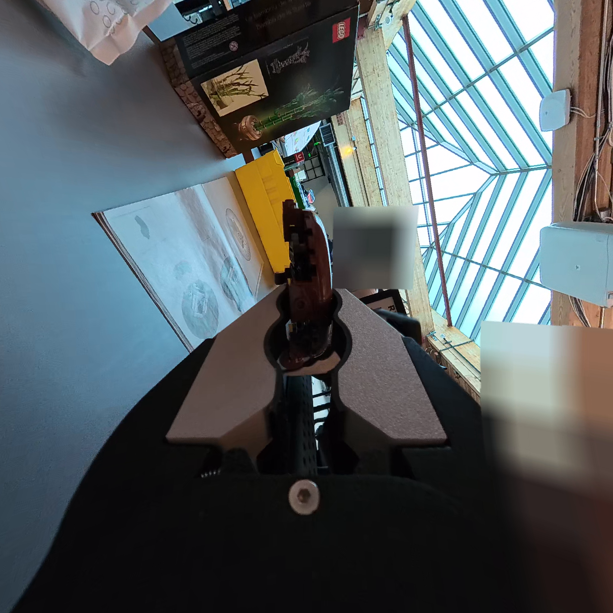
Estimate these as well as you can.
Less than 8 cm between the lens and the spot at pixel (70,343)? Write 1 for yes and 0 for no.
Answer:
0
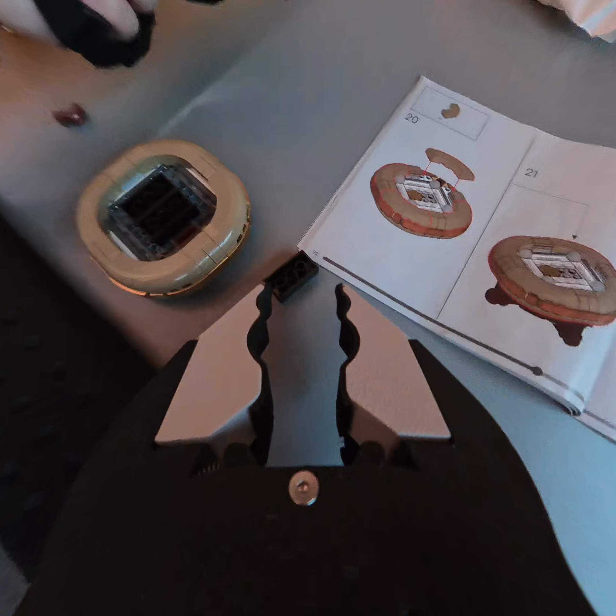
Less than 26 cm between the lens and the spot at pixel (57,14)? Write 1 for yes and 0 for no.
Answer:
1
